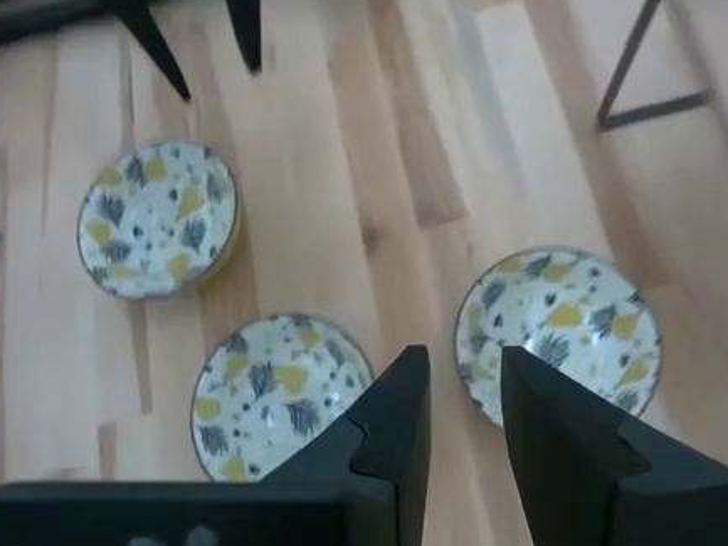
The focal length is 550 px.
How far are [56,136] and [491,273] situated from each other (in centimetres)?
41.5

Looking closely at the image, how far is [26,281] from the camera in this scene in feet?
1.551

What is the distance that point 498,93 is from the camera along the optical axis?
1.422 feet

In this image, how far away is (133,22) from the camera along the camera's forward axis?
23.9 centimetres

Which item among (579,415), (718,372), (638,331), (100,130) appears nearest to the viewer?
(579,415)

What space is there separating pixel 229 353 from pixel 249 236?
0.113m

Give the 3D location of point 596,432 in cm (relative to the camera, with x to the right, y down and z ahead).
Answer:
(3.0, 2.0, 6.7)

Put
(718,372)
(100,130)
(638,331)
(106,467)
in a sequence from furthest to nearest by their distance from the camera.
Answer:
(100,130) > (106,467) > (718,372) > (638,331)

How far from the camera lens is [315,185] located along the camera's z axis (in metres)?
0.444

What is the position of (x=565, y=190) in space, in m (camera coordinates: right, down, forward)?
(0.152, -0.062, 0.399)

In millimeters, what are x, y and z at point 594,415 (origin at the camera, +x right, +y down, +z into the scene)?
(32, 20, 72)

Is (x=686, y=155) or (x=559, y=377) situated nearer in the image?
(x=559, y=377)

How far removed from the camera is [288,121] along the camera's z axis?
1.531 feet

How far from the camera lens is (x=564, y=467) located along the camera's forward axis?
0.071m

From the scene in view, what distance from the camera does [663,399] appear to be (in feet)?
1.129

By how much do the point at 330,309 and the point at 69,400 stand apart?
0.211 m

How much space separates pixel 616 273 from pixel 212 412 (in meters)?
0.269

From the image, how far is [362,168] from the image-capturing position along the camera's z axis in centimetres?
43.9

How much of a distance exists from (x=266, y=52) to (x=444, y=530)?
1.357ft

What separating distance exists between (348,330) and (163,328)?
0.146 metres

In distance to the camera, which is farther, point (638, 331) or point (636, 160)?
point (636, 160)

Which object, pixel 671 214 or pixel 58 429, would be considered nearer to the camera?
pixel 671 214

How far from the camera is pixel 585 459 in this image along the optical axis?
0.064 metres
